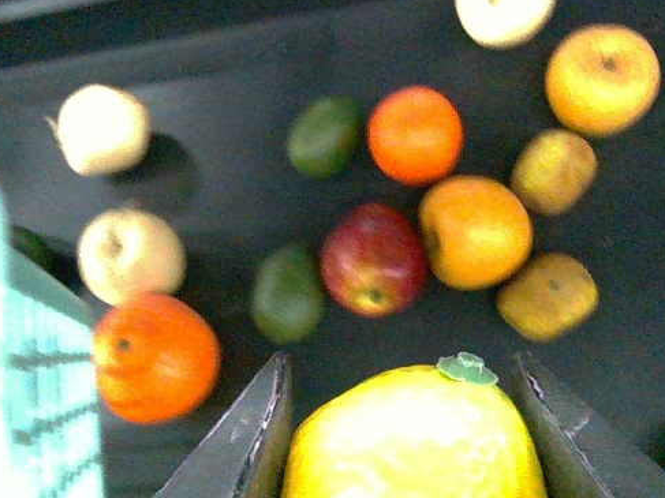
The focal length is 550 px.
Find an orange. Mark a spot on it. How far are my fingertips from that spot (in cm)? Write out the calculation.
Where the fingertips would meet: pixel (395, 375), depth ≈ 10.0 cm
Orange: pixel (156, 352), depth ≈ 40.2 cm
Ahead = object depth − fingertip depth = 40.2 − 10.0 = 30.2 cm
Right of the fingertips ≈ -15.3 cm
Down from the fingertips ≈ 5.1 cm
Total distance = √(ahead² + right² + down²) = √(30.2² + (-15.3)² + 5.1²) = 34.2 cm
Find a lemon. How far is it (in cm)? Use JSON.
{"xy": [414, 478], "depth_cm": 7.3}
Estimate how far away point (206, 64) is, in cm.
64.2
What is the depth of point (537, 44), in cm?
56.9
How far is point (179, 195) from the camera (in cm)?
56.3
